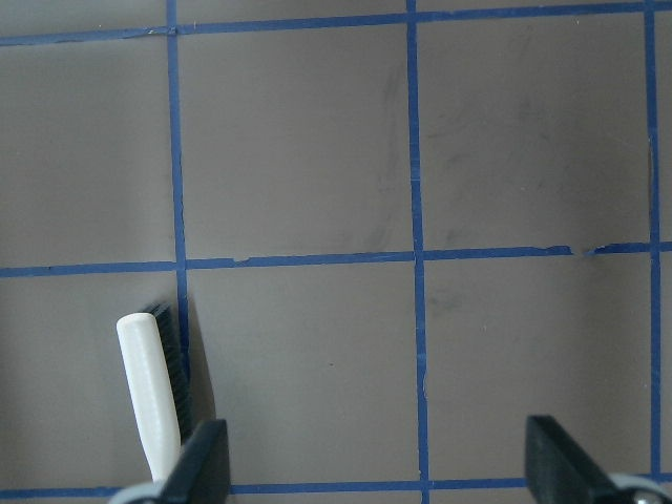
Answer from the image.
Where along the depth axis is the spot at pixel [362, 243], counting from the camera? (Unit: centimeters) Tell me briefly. Maybe 49.4 centimeters.
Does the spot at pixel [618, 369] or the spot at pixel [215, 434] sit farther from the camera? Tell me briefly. Farther: the spot at pixel [618, 369]
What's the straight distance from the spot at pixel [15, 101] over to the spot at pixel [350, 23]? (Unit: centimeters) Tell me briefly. I'd say 35.2 centimeters.
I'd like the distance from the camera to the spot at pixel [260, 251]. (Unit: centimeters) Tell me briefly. Maybe 49.6 centimeters.
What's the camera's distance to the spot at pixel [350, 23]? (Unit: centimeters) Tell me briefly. Somewhere near 48.4 centimeters.
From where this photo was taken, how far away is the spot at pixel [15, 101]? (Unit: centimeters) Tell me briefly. The spot at pixel [15, 101] sits about 49.5 centimeters away.
